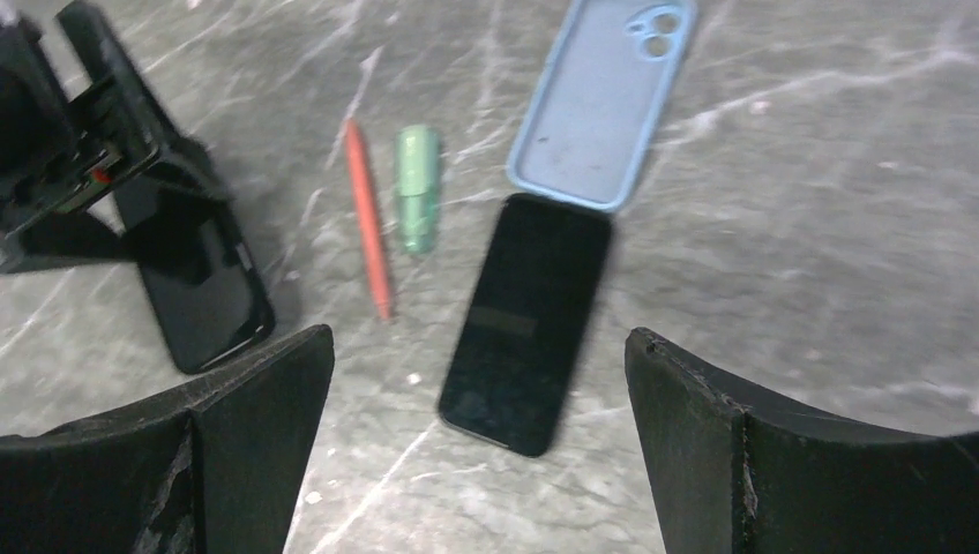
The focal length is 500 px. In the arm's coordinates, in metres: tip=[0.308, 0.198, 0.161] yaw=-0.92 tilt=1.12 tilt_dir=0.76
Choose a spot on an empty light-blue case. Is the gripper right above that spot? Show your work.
Empty light-blue case: at (599, 98)
Spot straight below the gripper: (546, 364)
Offset right in the picture ≈ 0.037 m
Offset up in the picture ≈ 0.166 m
Picture right, in the arm's axes = (cos(yaw), sin(yaw)) = (cos(-0.92), sin(-0.92)) = (0.606, -0.796)
Picture up, in the arm's axes = (-sin(yaw), cos(yaw)) = (0.796, 0.606)
Move = offset right × picture right + offset up × picture up = 0.037 × (0.606, -0.796) + 0.166 × (0.796, 0.606) = (0.155, 0.071) m
Goal = tip + move = (0.308, 0.198) + (0.155, 0.071) = (0.463, 0.269) m
Distance to move = √(0.155² + 0.071²) = 0.170 m
Lined up (within 0.02 m)? 0.170 ≥ 0.02, so no
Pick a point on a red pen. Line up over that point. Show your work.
Red pen: at (368, 219)
Spot straight below the gripper: (546, 364)
Offset right in the picture ≈ -0.113 m
Offset up in the picture ≈ 0.093 m
Picture right, in the arm's axes = (cos(yaw), sin(yaw)) = (cos(-0.92), sin(-0.92)) = (0.606, -0.796)
Picture up, in the arm's axes = (-sin(yaw), cos(yaw)) = (0.796, 0.606)
Move = offset right × picture right + offset up × picture up = -0.113 × (0.606, -0.796) + 0.093 × (0.796, 0.606) = (0.006, 0.146) m
Goal = tip + move = (0.308, 0.198) + (0.006, 0.146) = (0.314, 0.344) m
Distance to move = √(0.006² + 0.146²) = 0.146 m
Already lined up (within 0.02 m)? 0.146 ≥ 0.02, so no
